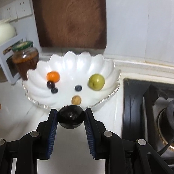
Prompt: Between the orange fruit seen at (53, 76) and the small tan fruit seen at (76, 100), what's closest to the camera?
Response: The small tan fruit is the nearer one.

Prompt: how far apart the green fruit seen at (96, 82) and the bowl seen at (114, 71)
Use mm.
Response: 67 millimeters or so.

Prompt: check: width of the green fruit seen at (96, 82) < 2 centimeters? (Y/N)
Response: N

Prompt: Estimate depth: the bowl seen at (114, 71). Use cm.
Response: Roughly 33.3 centimeters from the viewpoint.

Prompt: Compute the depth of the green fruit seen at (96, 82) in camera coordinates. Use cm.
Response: Maybe 32.3 centimeters.

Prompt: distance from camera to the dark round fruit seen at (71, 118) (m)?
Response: It's 0.108 meters away.

